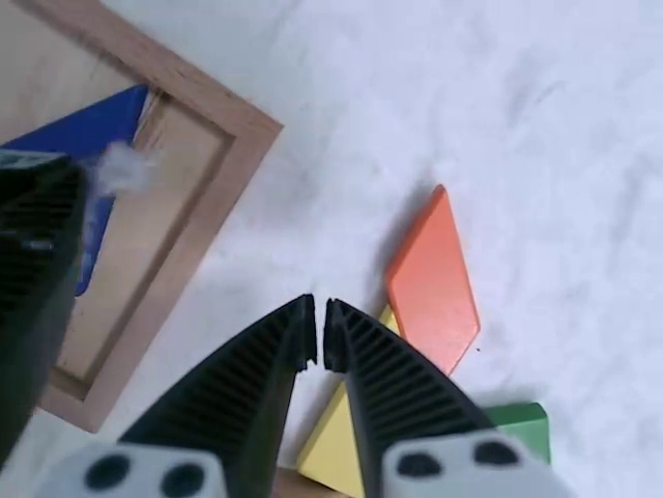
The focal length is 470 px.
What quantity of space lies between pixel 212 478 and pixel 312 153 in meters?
0.10

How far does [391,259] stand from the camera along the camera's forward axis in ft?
0.49

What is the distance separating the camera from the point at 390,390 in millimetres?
93

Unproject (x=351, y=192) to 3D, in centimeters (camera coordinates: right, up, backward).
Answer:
(0.3, 1.8, -14.5)

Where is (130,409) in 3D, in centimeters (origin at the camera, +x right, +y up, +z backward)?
(-7.4, -5.5, -16.3)

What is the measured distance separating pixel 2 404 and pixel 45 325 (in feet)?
0.05

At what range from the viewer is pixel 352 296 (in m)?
0.15

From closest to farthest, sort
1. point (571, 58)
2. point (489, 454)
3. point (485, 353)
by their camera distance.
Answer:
point (489, 454) < point (571, 58) < point (485, 353)

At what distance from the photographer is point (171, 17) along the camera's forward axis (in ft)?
0.43

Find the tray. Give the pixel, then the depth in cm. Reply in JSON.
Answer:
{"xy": [220, 197], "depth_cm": 14.0}

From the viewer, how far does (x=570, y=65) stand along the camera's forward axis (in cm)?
13.7

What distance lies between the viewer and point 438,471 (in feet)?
0.24

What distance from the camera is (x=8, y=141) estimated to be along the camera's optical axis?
0.451 ft

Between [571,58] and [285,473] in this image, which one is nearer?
[571,58]

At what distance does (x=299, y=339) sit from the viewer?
11.4 centimetres

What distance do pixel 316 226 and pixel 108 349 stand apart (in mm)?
81

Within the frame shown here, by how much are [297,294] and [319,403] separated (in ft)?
0.13

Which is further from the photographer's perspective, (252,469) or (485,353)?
(485,353)
